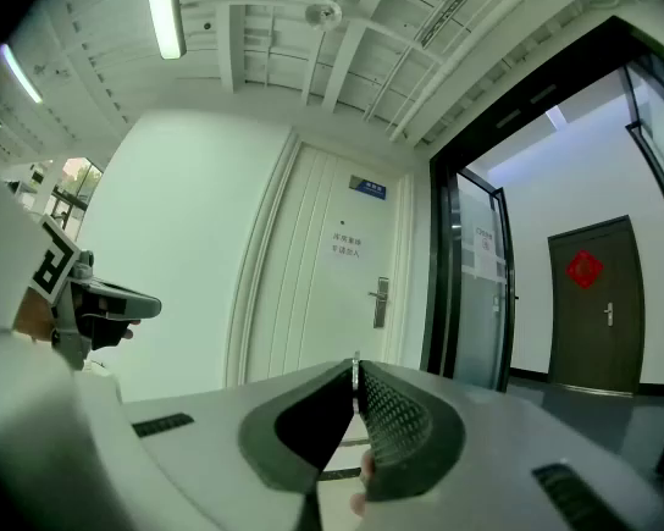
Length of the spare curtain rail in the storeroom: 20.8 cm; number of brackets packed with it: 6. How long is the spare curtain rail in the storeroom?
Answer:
The spare curtain rail is 20.8 cm long.
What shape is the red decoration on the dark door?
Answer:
A diamond
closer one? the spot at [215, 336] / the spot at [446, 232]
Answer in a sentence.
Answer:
That would be the spot at [215, 336].
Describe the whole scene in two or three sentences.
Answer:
A gripper with dark, textured jaws points toward a closed white door with a paper notice and a small blue sign on it. To the right, a black-framed glass door stands open, and beyond it is a dark door with a red decoration. Overhead is a white ceiling with exposed beams and pipes, and another handheld device is visible at the left.
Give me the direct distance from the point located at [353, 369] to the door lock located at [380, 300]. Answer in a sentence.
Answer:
It comes to 111.9 centimeters.
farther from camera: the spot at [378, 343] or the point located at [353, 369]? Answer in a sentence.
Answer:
The spot at [378, 343], it's more distant.
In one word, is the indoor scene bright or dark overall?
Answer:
Bright
